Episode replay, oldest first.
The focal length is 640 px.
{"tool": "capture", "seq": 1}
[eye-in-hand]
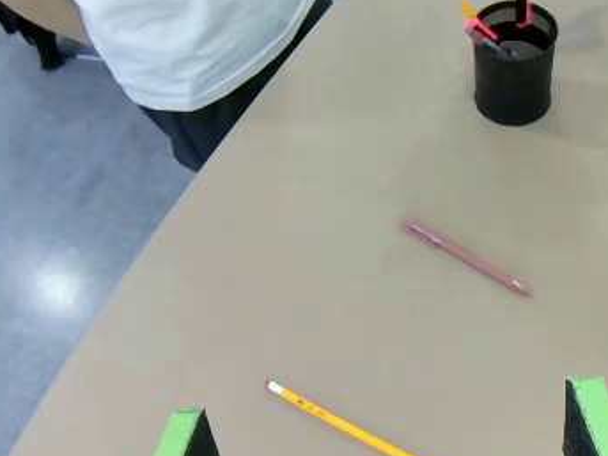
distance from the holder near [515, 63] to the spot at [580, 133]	11.8 centimeters
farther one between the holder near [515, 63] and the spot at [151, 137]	the spot at [151, 137]
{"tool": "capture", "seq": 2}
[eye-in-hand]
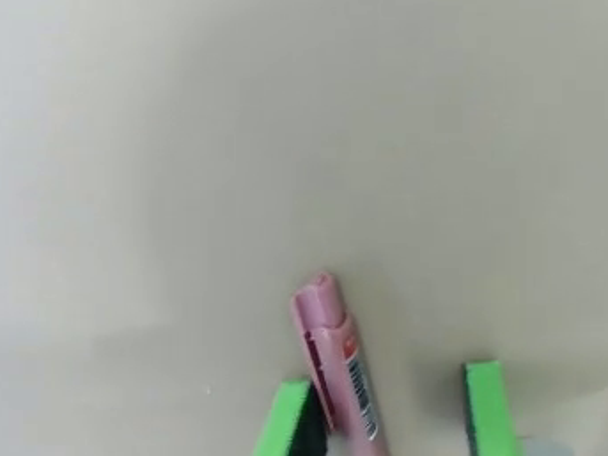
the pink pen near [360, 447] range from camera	15.8 centimeters
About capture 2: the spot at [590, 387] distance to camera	15.0 centimeters
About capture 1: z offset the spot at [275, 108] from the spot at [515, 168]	11.0 centimeters
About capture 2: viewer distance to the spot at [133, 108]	13.0 centimeters
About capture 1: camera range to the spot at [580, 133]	60.7 centimeters
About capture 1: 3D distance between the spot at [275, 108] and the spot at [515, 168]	27.5 centimeters
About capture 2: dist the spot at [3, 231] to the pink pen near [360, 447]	10.4 centimeters
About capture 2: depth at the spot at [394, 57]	12.1 centimeters
